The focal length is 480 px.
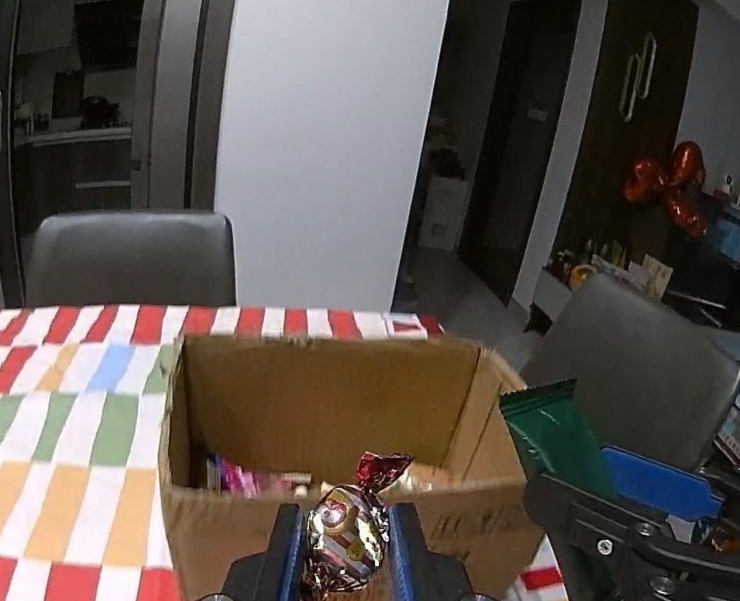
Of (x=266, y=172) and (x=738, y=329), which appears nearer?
(x=266, y=172)

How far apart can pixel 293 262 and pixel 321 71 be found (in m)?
0.602

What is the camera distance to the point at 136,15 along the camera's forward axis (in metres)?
2.684

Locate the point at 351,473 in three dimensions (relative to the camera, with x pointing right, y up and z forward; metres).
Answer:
(-0.015, -0.148, 0.389)

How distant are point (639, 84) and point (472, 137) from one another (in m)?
1.588

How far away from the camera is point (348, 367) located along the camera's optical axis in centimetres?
34.3

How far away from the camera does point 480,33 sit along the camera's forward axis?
3.322 metres

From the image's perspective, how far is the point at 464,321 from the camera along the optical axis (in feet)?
8.589

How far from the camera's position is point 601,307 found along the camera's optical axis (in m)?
0.784

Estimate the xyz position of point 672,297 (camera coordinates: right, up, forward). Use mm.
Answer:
(1880, 114, 2555)

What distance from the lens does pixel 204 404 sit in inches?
12.81

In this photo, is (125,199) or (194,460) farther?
(125,199)

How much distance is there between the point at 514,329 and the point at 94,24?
359.8 centimetres

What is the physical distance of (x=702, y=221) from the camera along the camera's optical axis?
2.144m

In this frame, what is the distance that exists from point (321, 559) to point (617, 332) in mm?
784

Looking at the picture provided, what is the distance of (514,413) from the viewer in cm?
15.7

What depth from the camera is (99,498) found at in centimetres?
32.9

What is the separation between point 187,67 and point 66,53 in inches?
103.87

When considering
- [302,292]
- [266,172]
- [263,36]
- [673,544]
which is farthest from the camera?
[302,292]

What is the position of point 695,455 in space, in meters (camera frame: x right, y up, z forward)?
(0.495, -0.203, 0.566)

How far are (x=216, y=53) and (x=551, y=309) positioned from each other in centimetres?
199.9

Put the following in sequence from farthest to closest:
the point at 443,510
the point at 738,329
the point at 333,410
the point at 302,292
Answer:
the point at 738,329 → the point at 302,292 → the point at 333,410 → the point at 443,510

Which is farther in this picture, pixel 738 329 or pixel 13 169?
pixel 738 329
